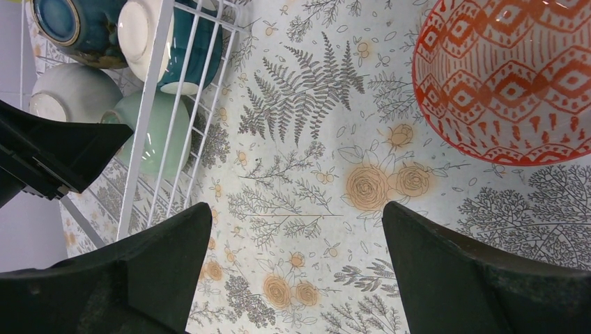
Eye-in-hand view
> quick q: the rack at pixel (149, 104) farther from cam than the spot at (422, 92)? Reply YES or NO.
YES
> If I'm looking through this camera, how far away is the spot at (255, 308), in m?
0.377 m
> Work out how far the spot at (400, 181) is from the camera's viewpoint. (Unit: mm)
259 mm
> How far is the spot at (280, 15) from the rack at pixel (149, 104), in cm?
15.5 cm
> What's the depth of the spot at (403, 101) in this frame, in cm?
24.9 cm
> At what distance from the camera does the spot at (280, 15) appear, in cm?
30.1 cm
